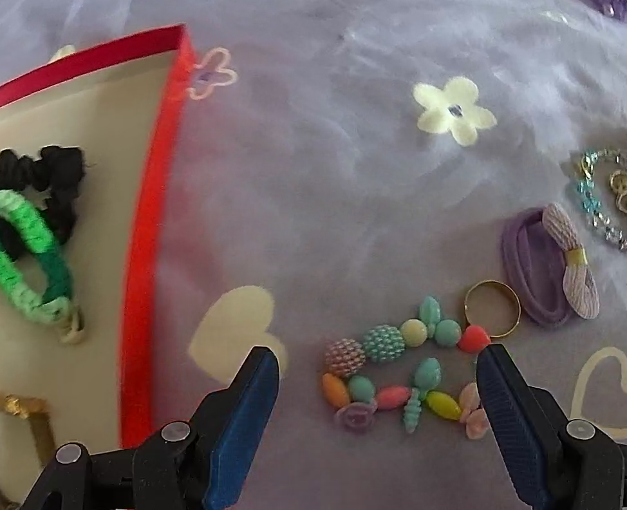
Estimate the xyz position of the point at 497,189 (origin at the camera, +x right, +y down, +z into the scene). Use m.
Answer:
(0.077, -0.028, 0.156)

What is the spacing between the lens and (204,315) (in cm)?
14.5

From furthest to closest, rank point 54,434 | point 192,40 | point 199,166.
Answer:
point 192,40 → point 199,166 → point 54,434

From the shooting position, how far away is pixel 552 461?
0.060 meters

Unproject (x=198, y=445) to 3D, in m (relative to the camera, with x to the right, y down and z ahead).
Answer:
(-0.025, 0.040, 0.075)

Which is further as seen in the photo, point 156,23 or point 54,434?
point 156,23

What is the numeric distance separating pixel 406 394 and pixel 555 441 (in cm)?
6.3

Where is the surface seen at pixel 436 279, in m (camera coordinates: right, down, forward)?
(0.045, 0.009, 0.142)

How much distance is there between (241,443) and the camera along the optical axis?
3.30 inches

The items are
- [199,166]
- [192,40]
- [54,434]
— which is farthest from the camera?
[192,40]

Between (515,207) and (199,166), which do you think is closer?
(515,207)

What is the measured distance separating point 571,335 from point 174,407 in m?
0.148

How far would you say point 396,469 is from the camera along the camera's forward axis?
0.114 meters

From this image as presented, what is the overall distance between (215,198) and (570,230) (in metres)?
0.144

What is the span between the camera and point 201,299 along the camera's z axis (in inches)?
5.81

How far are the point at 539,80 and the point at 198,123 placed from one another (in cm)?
18.4

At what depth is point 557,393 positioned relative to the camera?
0.116 metres

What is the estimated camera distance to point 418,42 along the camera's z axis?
0.195 metres

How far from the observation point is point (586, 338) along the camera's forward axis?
0.123m

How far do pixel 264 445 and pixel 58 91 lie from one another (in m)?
0.251

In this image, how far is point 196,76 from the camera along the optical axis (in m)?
0.205

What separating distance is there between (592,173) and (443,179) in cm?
7.9

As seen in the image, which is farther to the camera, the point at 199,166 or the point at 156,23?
the point at 156,23
